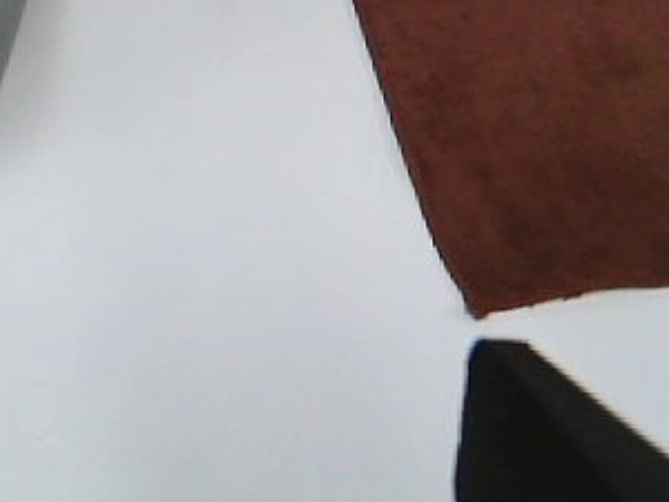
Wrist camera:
Tell me the distance from the viewpoint to pixel <364, 139>. Reply in plain English. Looks like 46.9 cm.
Which is the closer of the two, pixel <277, 471> or pixel <485, 360>? Reply in plain English. Pixel <485, 360> is the nearer one.
Camera-to-pixel <253, 302> range? Reply in plain English. It's about 42.0 cm away.
Distance from pixel <485, 360> to pixel <7, 32>? Reply in plain English. About 41.0 cm.
What depth would a depth sensor at the camera report for pixel <384, 454>? Reply in plain English. The depth is 39.0 cm.
the depth at pixel <219, 239>? Reply in plain English. The depth is 43.6 cm.
